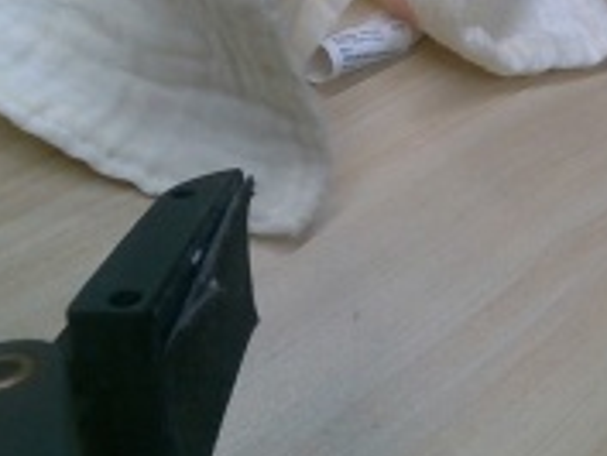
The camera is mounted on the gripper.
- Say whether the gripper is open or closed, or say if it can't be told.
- Can't tell from this view.
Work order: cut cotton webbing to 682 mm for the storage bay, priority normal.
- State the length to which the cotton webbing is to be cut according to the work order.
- The cotton webbing is to be cut to 682 mm.
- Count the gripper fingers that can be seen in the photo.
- One gripper finger can be seen.
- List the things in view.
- A black gripper part, a whitish cloth and a small white tube-like object with printing are on or above a pale wood-look surface.
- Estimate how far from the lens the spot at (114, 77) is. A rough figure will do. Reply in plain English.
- The spot at (114, 77) sits about 182 mm away.
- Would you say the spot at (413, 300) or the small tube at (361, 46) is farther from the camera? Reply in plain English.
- Farther: the small tube at (361, 46)
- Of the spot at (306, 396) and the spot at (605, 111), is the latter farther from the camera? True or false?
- true
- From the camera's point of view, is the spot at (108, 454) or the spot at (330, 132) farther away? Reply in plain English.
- That's the spot at (330, 132).
